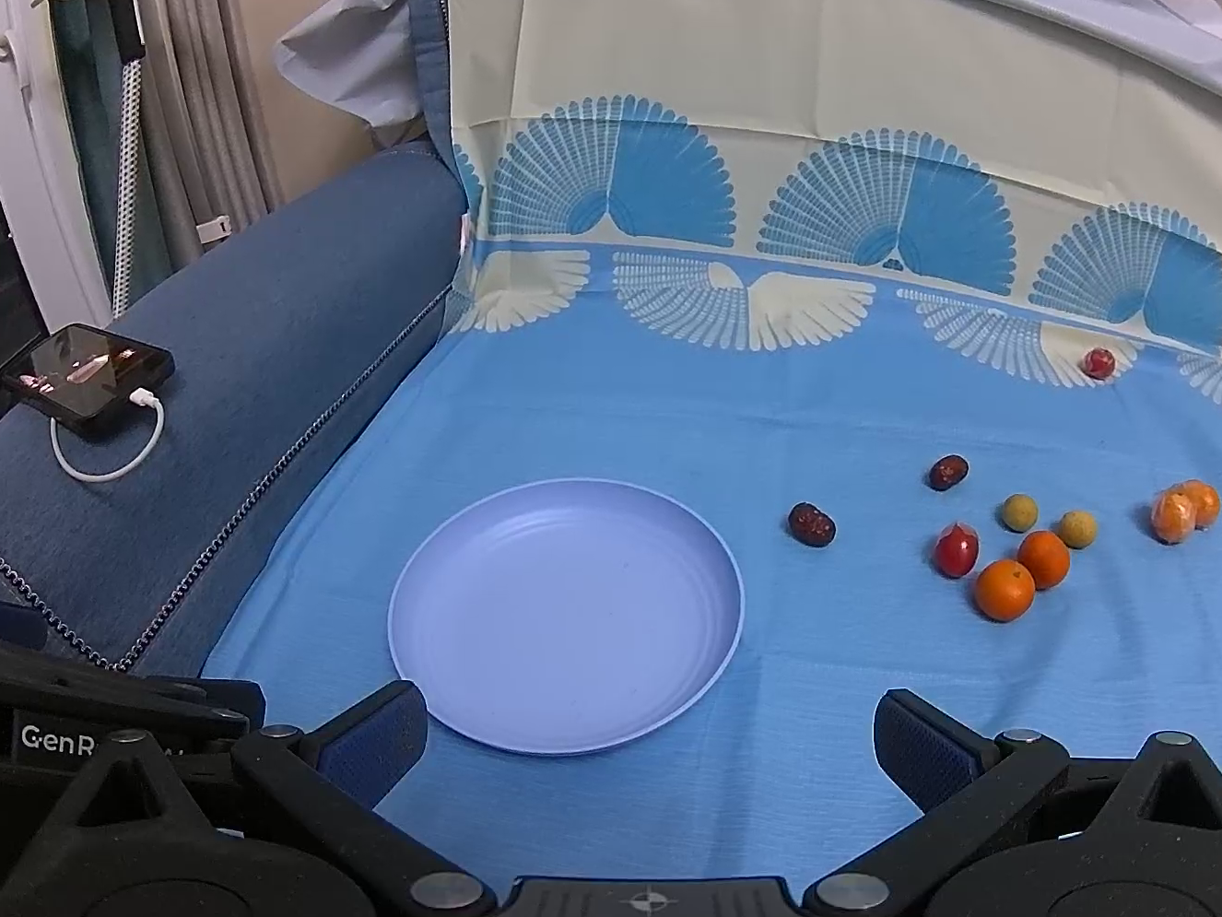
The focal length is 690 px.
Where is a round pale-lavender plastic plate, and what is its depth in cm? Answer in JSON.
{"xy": [572, 612], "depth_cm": 39.3}
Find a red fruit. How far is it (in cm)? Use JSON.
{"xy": [957, 549], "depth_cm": 39.4}
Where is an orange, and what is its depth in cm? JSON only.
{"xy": [1003, 587], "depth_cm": 36.7}
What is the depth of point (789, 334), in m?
0.614
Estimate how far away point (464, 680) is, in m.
0.357
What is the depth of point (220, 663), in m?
0.351
